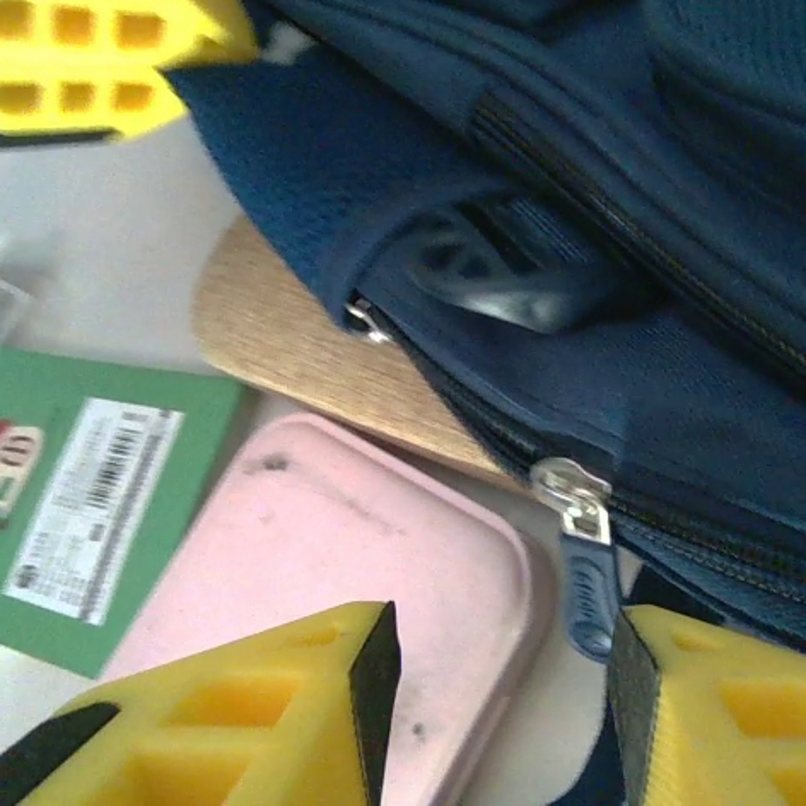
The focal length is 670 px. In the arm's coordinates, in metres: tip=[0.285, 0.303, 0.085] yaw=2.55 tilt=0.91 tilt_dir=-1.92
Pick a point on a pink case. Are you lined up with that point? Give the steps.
Pink case: pixel (347, 549)
Going straight down, the gripper lands at: (593, 654)
Error right in the image ~ -0.050 m
Error up in the image ~ 0.022 m
Image right, in the arm's axes = (cos(yaw), sin(yaw)) = (cos(2.55), sin(2.55)) = (-0.830, 0.558)
Image up, in the arm's axes = (-sin(yaw), cos(yaw)) = (-0.558, -0.830)
Move = error right * image right + error up * image up = -0.050 * (-0.830, 0.558) + 0.022 * (-0.558, -0.830) = (0.029, -0.046) m
Target = tip + move = (0.285, 0.303) + (0.029, -0.046) = (0.314, 0.257) m
Distance to move = sqrt(0.029**2 + (-0.046)**2) = 0.054 m
Lined up (within 0.02 m)? 0.054 >= 0.02, so no
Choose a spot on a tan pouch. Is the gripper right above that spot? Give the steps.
Tan pouch: pixel (296, 362)
Going straight down, the gripper lands at: (593, 654)
Error right in the image ~ -0.070 m
Error up in the image ~ 0.071 m
Image right, in the arm's axes = (cos(yaw), sin(yaw)) = (cos(2.55), sin(2.55)) = (-0.830, 0.558)
Image up, in the arm's axes = (-sin(yaw), cos(yaw)) = (-0.558, -0.830)
Move = error right * image right + error up * image up = -0.070 * (-0.830, 0.558) + 0.071 * (-0.558, -0.830) = (0.018, -0.098) m
Target = tip + move = (0.285, 0.303) + (0.018, -0.098) = (0.303, 0.205) m
Distance to move = sqrt(0.018**2 + (-0.098)**2) = 0.100 m
Lined up (within 0.02 m)? 0.100 >= 0.02, so no
